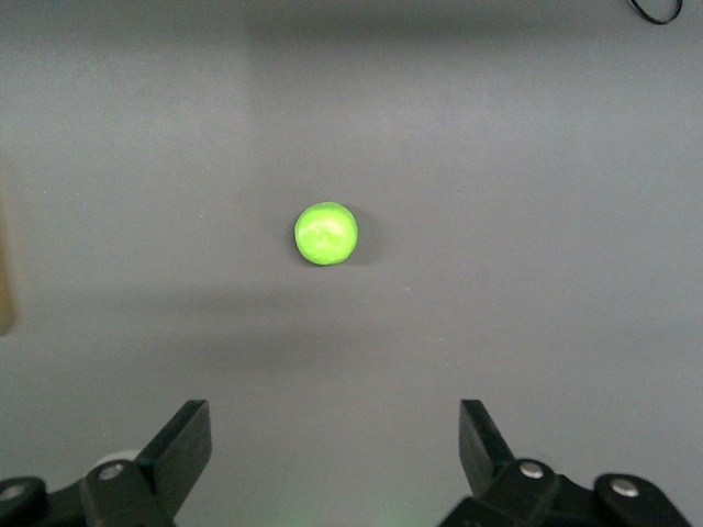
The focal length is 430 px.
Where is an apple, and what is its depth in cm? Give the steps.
Position in the image: (326, 233)
Edges: (293, 233), (358, 233)
Span in the image = 358 - 293 = 65 px
Real span ≈ 7.8 cm
Depth = focal length · real span / span in the image = 430 · 7.8 / 65 = 51.6 cm
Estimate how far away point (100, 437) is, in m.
0.628
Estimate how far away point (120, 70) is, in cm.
52.6
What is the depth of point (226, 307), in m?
0.588
